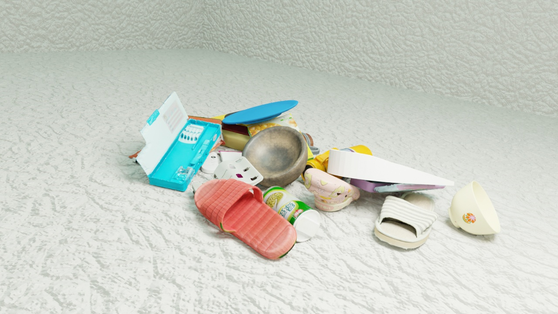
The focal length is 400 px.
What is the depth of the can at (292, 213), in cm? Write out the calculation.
Edges: (271, 186), (313, 237)
True size across the view ≈ 12.9 cm
Apparent size = √((313 − 271)² + (237 − 186)²) = 66 px
Depth = focal length × true size / apparent size = 400 × 12.9 / 66 = 78.2 cm
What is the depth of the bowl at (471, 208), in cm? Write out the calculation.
Edges: (475, 181), (475, 234)
True size across the view ≈ 11.7 cm
Apparent size = 234 − 181 = 53 px
Depth = focal length × true size / apparent size = 400 × 11.7 / 53 = 88.3 cm
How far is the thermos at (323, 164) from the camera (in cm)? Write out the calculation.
Edges: (301, 174), (369, 148)
True size across the view ≈ 19.3 cm
Apparent size = √((369 − 301)² + (174 − 148)²) = 73 px
Depth = focal length × true size / apparent size = 400 × 19.3 / 73 = 105.8 cm
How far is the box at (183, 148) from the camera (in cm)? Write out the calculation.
Edges: (195, 119), (151, 184)
True size across the view ≈ 18.9 cm
Apparent size = √((195 − 151)² + (184 − 119)²) = 78 px
Depth = focal length × true size / apparent size = 400 × 18.9 / 78 = 96.9 cm
